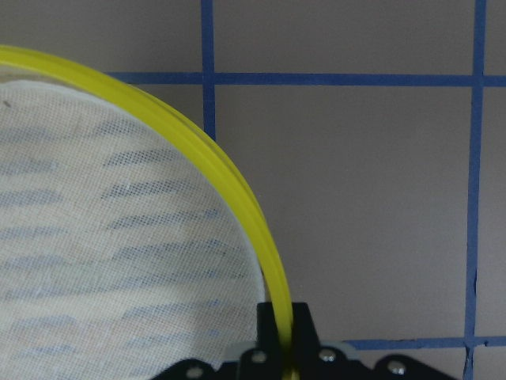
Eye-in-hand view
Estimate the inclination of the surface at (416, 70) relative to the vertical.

90 degrees

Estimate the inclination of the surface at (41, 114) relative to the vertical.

64 degrees

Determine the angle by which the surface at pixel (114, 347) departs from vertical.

84 degrees

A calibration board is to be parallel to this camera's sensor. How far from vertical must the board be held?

85 degrees

